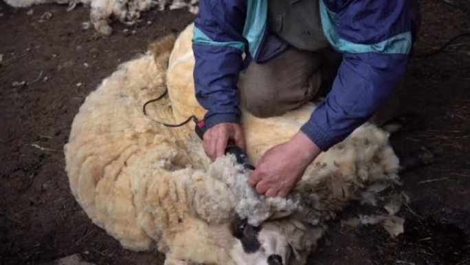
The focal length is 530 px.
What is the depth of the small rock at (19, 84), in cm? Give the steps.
Edges: (12, 84), (27, 83)
Real size ≈ 13.0 cm
Size in the image = √((27 - 12)² + (84 - 83)²) = 15 px
Distance = focal length × real size / size in the image = 530 × 13.0 / 15 = 459.3 cm
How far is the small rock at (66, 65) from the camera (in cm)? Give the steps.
Edges: (57, 69), (74, 62)
Real size ≈ 16.0 cm
Size in the image = √((74 - 57)² + (69 - 62)²) = 18 px
Distance = focal length × real size / size in the image = 530 × 16.0 / 18 = 471.1 cm
